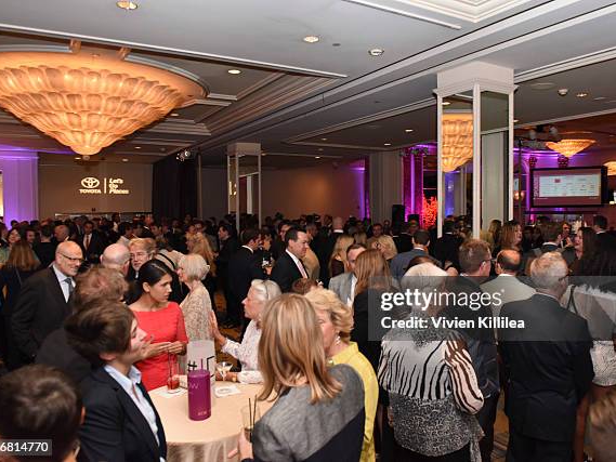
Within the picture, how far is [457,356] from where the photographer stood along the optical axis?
6.81ft

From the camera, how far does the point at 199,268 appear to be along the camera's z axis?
3.74 meters

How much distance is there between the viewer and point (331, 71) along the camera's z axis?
5.86m

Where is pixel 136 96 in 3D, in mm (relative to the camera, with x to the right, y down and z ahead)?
(-2093, -1642, 6014)

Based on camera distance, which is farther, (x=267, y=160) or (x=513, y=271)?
(x=267, y=160)

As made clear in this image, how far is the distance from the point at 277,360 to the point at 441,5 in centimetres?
345

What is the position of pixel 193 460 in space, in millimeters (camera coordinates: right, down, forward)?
(-499, 997, 2135)

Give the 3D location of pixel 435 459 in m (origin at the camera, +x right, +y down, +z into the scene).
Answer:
(0.57, 1.02, 2.19)

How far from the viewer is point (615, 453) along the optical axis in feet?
3.87

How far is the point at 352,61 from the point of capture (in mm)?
5441

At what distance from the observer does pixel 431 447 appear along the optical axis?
2171mm

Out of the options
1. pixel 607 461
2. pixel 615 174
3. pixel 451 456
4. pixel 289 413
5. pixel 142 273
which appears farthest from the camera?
pixel 615 174

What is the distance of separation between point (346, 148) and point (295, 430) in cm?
1224

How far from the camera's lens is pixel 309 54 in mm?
5180

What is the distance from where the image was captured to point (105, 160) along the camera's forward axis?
52.3 feet

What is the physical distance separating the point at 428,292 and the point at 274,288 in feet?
3.07

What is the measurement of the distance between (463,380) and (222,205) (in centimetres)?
1782

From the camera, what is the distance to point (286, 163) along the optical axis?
1795 cm

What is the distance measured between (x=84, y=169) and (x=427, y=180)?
37.5 ft

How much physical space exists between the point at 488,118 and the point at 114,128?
4.75 meters

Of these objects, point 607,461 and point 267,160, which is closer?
point 607,461

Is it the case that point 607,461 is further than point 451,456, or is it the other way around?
point 451,456

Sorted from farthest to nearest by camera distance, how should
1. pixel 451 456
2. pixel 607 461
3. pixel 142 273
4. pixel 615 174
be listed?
pixel 615 174 → pixel 142 273 → pixel 451 456 → pixel 607 461
